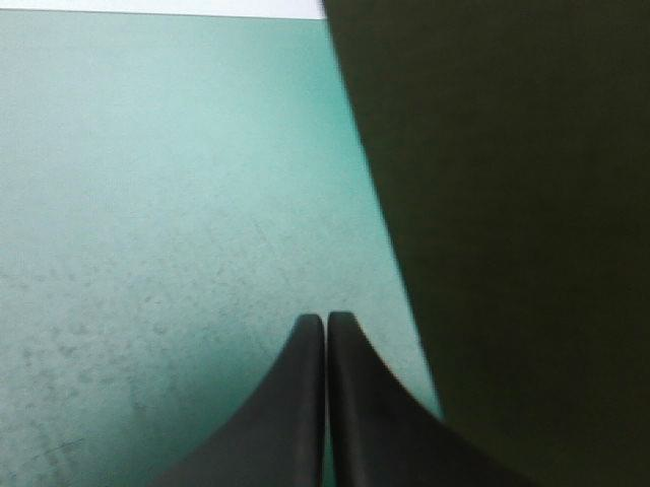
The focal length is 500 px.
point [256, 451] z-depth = 0.07 metres
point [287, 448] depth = 0.07 metres
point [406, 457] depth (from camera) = 0.06 metres
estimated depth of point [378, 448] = 0.07 metres
